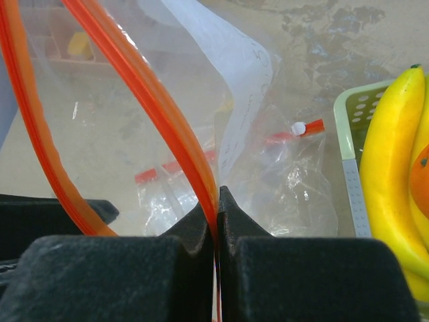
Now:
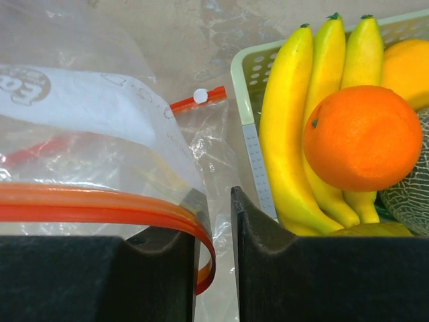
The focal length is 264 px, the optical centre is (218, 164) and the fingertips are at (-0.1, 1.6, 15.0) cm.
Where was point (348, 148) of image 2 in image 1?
out of view
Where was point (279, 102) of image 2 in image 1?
[384, 139]
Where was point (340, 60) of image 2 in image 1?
out of view
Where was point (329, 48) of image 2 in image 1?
out of view
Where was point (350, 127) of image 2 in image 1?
out of view
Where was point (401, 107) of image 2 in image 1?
out of view
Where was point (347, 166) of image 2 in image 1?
out of view
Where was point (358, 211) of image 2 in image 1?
out of view
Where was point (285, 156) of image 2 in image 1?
[388, 194]
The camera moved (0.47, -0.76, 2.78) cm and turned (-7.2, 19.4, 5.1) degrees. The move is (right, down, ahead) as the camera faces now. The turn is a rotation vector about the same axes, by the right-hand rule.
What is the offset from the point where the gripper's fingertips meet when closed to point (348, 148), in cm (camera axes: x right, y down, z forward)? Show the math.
Same point in image 1: out of view, so can't triangulate
Estimated depth ≈ 17.0 cm
Right of the camera = (x − centre x) × depth / focal length = (348 − 218) × 17.0 / 264 = 8.4 cm
Down from the camera = (y − centre y) × depth / focal length = (148 − 164) × 17.0 / 264 = -1.0 cm
Offset = (right, down, depth) − fingertips = (8.4, -1.0, 17.0) − (-0.1, 1.6, 15.0) = (8.5, -2.6, 2.0) cm
Between the fingers? no
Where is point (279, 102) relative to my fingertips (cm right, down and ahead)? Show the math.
Same point in image 1: (384, 139)
Lens distortion: small
With the camera's turn undone = (384, 139) rotated by (7.2, -19.4, -5.1) degrees = (276, 101)
Shift in x = 276 − 279 = -3 px, too small to triangulate
Estimated depth ≈ 21.5 cm
Right of the camera = (x − centre x) × depth / focal length = (279 − 218) × 21.5 / 264 = 5.0 cm
Down from the camera = (y − centre y) × depth / focal length = (102 − 164) × 21.5 / 264 = -5.0 cm
Offset = (right, down, depth) − fingertips = (5.0, -5.0, 21.5) − (-0.1, 1.6, 15.0) = (5.1, -6.6, 6.5) cm
Between the fingers? no
